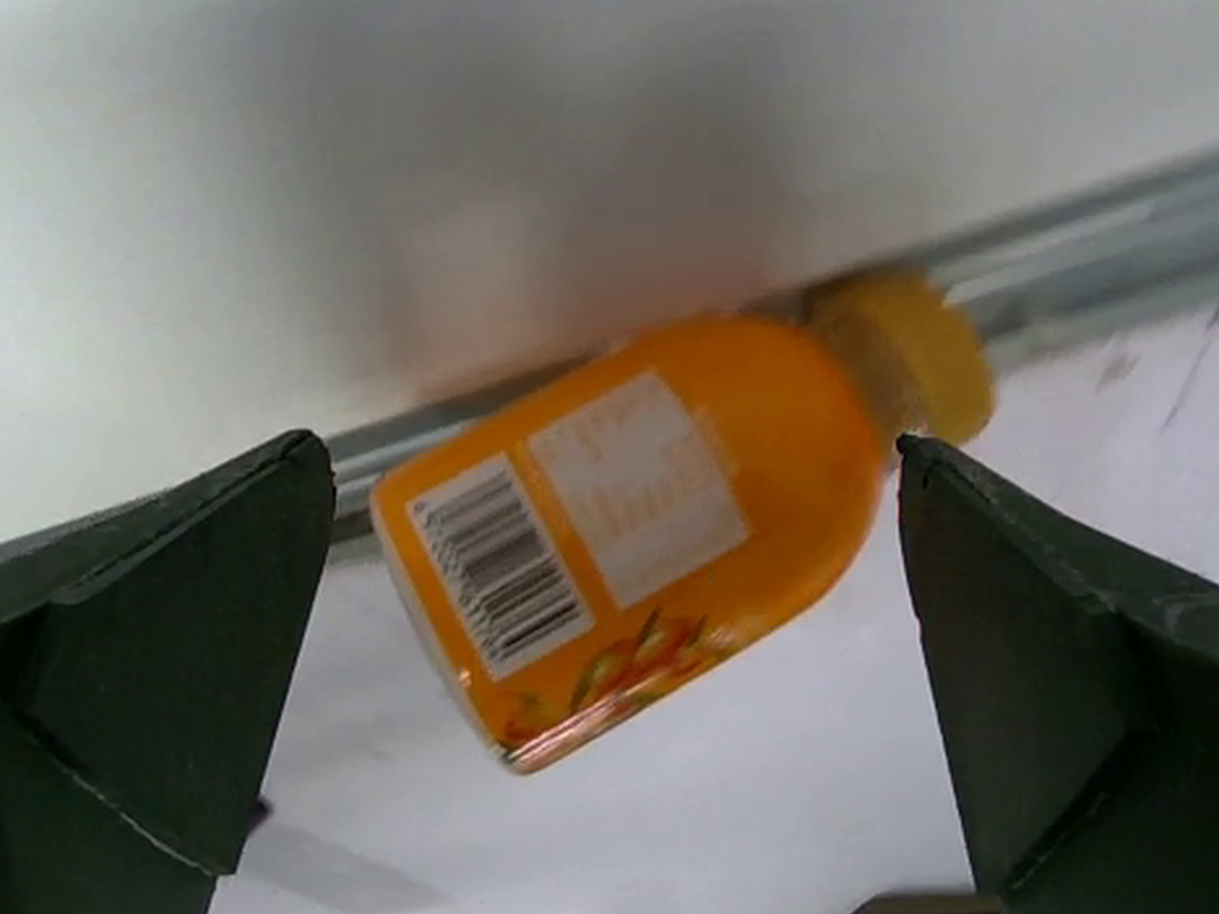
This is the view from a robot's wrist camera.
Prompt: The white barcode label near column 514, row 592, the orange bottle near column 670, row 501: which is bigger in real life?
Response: the orange bottle

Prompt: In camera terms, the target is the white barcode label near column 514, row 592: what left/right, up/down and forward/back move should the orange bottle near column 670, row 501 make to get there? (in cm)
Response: 2.6 centimeters left / 1.5 centimeters down / 0.4 centimeters back

